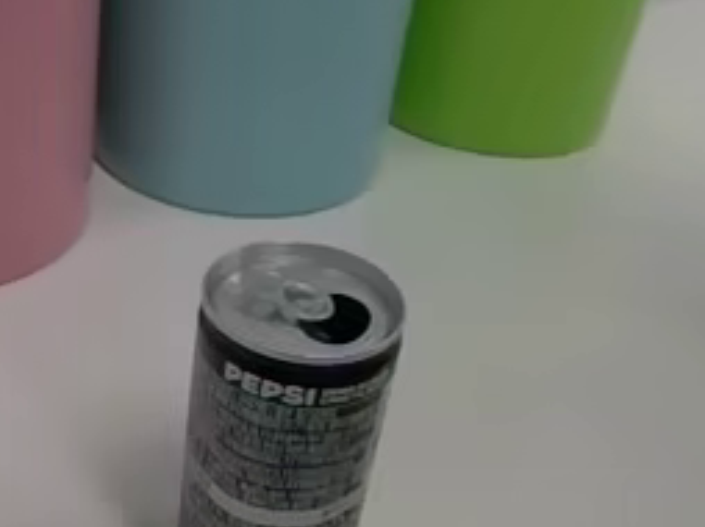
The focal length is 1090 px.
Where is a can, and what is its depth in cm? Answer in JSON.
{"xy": [290, 384], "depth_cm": 26.3}
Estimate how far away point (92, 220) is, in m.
0.50
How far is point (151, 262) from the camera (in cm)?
47.5
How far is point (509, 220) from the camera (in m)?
0.54
